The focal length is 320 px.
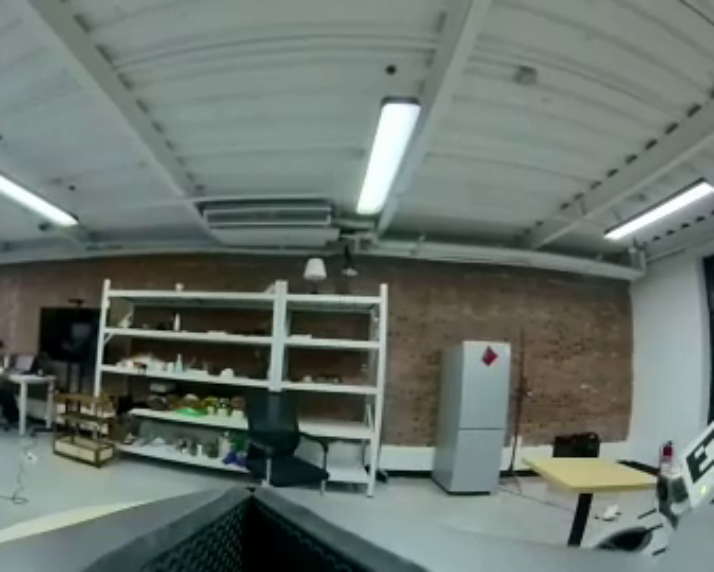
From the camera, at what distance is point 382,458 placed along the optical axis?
3.293m

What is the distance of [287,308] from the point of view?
3214mm

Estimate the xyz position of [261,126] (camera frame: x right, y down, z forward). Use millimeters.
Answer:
(-611, -1163, 2150)

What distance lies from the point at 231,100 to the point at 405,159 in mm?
1251

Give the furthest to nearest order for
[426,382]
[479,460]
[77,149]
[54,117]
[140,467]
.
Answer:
[426,382] → [479,460] → [140,467] → [77,149] → [54,117]

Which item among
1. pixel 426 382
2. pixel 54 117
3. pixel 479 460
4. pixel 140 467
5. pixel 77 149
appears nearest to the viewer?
pixel 54 117

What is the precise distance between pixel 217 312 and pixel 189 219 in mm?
1148

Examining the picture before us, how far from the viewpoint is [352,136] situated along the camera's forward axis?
7.763 ft

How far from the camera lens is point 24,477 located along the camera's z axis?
1.354m

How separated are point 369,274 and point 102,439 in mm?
3451

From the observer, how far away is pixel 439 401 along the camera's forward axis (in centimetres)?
353.0

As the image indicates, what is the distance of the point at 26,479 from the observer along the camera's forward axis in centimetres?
133.9

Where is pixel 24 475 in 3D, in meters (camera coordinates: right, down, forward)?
(-2.619, 1.547, 1.379)

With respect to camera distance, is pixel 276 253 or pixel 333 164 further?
pixel 276 253

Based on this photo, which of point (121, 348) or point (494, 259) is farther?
point (494, 259)

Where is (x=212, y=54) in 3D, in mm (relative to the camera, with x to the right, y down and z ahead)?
(-683, -1323, 1492)

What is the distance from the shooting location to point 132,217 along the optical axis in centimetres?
312.7

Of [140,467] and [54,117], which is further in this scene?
[140,467]

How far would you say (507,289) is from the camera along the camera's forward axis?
400.6 cm

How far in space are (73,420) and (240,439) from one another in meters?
1.859

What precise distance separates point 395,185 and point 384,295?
3.158ft

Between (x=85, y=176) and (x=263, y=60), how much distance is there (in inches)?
82.15

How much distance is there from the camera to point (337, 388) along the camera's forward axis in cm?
282.3
